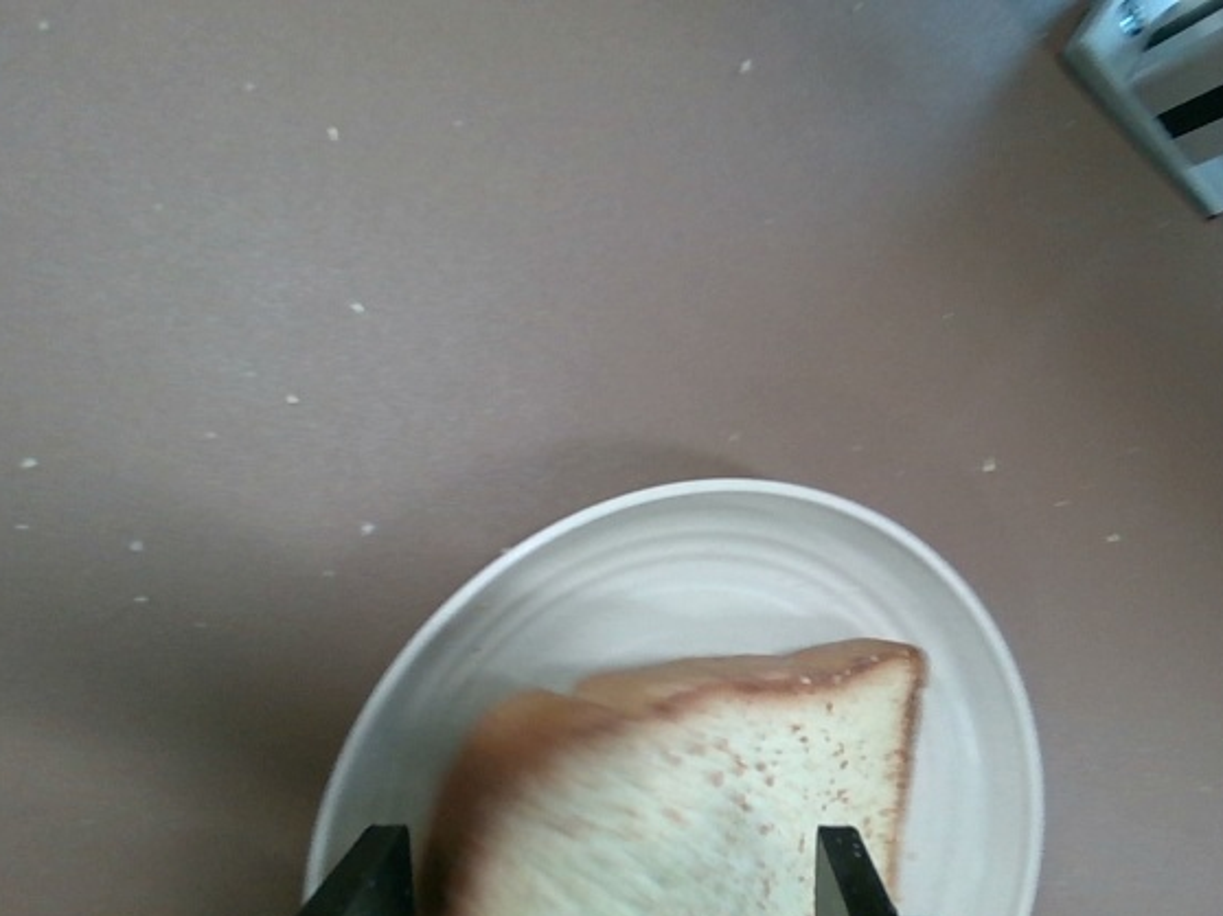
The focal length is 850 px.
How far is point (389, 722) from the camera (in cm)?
18.8
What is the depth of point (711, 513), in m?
0.213
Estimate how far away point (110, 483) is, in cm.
18.6
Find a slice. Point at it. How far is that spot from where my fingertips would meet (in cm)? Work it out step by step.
Where the fingertips would meet: at (613, 856), depth ≈ 16.4 cm
Slice: at (619, 875), depth ≈ 17.8 cm
Forward = object depth - fingertip depth = 17.8 - 16.4 = 1.4 cm
Right of the fingertips ≈ 0.0 cm
Down from the fingertips ≈ 0.9 cm
Total distance = √(forward² + right² + down²) = √(1.4² + 0.0² + 0.9²) = 1.7 cm
